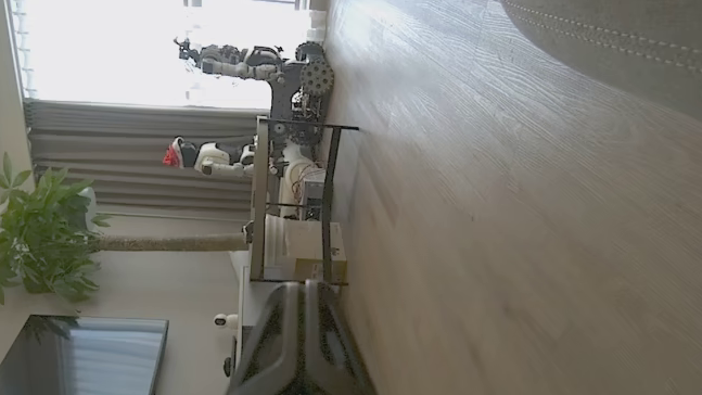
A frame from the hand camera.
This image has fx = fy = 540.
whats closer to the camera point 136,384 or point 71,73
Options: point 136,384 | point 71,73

point 136,384

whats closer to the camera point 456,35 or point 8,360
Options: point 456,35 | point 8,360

point 456,35

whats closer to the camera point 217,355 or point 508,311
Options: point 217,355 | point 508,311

point 508,311

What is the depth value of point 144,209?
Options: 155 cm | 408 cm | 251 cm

408 cm

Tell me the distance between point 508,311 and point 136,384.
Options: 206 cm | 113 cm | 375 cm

206 cm

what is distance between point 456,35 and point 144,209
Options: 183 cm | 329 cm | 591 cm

329 cm

